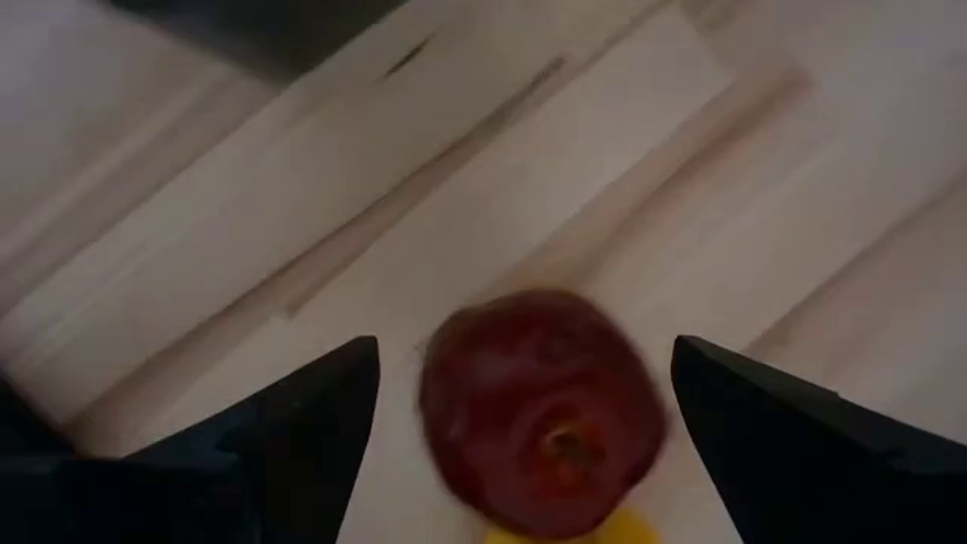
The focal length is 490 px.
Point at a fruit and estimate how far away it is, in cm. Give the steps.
Pixel: (541, 413)
Opposite edges: (436, 465), (641, 363)
Size in the image = √((641 − 436)² + (465 − 363)²) = 229 px
Actual size ≈ 6.4 cm
Distance = focal length × actual size / size in the image = 490 × 6.4 / 229 = 13.7 cm
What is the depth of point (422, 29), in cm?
19.3
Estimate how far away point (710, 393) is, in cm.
9.2
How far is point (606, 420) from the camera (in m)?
0.13
